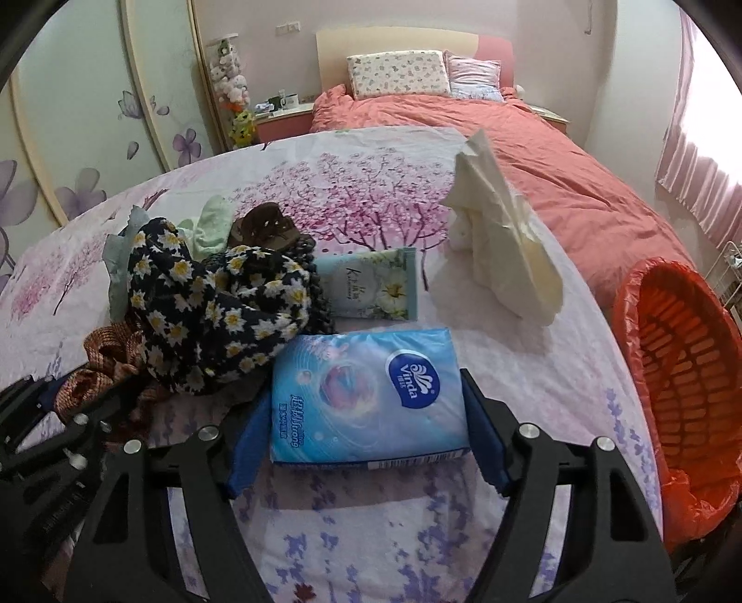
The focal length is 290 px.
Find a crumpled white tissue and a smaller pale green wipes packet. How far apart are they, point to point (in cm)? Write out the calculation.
Crumpled white tissue: pixel (506, 241), depth ≈ 12.8 cm
Smaller pale green wipes packet: pixel (371, 288), depth ≈ 14.1 cm
Offset across the image ≈ 7.0 cm
Depth offset = 14.1 - 12.8 = 1.3 cm
Straight-line distance = √(offset across the image² + depth offset²) = √(7.0² + 1.3²) = 7.1 cm
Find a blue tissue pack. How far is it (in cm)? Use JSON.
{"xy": [371, 394], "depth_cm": 9.6}
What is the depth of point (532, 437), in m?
0.067
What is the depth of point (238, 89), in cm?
141.0
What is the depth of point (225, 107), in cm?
152.0
